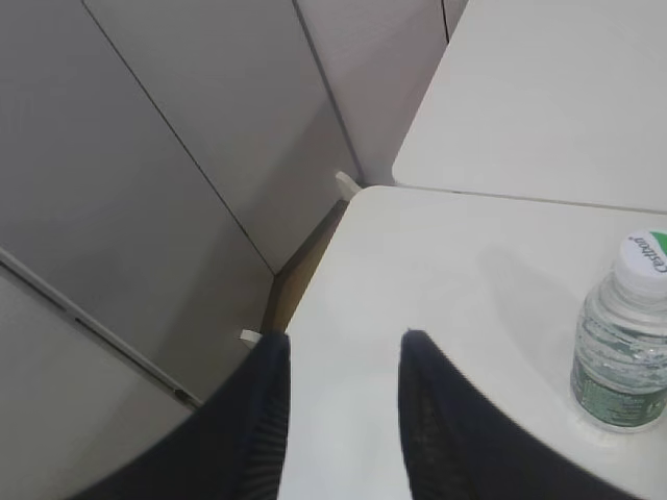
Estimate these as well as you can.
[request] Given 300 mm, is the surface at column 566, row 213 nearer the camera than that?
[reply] No
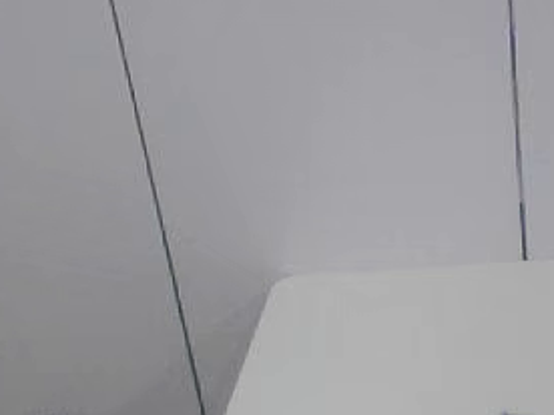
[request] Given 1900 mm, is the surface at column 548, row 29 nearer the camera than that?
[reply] Yes
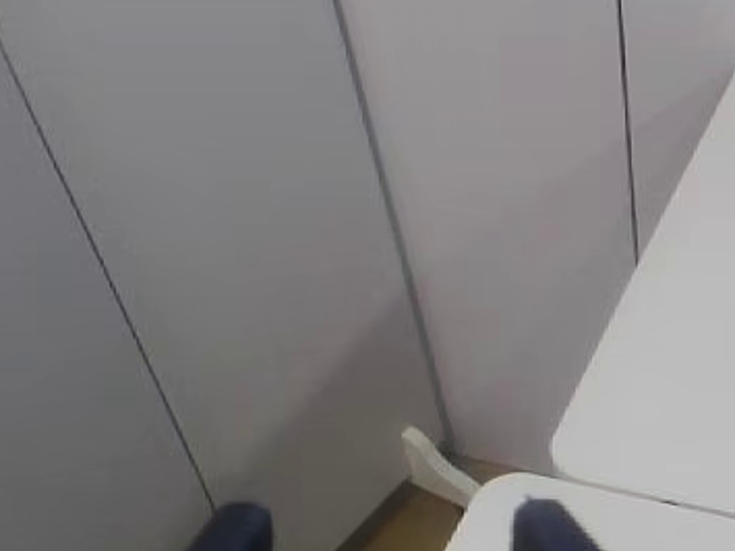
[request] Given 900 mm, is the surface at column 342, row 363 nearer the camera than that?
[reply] No
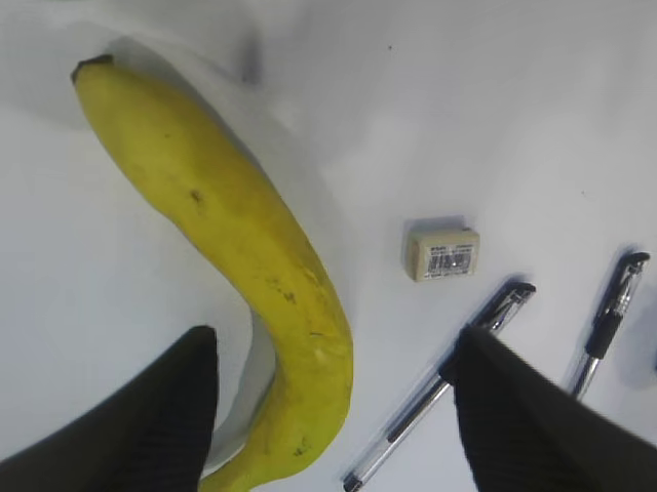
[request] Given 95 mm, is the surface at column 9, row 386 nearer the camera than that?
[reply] No
